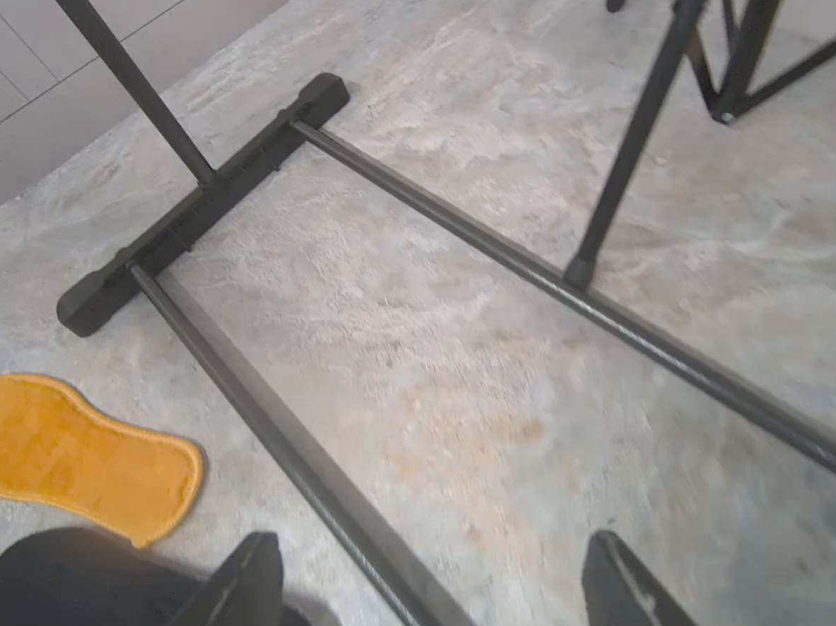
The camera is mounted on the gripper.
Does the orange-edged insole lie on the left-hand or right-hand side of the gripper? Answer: left
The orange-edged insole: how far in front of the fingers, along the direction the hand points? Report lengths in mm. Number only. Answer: 194
